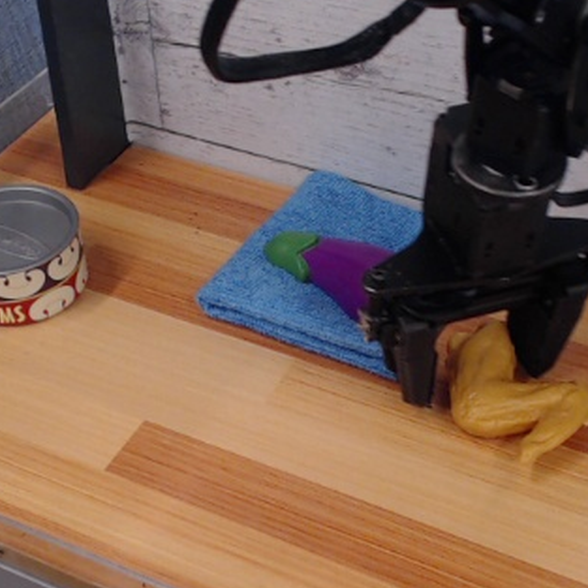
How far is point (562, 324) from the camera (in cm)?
45.6
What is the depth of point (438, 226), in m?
0.440
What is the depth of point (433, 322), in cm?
43.2
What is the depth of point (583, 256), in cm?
44.9
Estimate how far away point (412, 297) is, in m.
0.431
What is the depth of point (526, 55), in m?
0.380
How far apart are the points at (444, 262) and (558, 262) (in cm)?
5.2
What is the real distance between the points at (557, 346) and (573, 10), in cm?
16.7
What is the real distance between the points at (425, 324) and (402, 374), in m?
0.028
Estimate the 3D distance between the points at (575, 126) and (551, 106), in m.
0.011
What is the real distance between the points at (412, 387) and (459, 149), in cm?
10.0
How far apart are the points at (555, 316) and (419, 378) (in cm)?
5.9
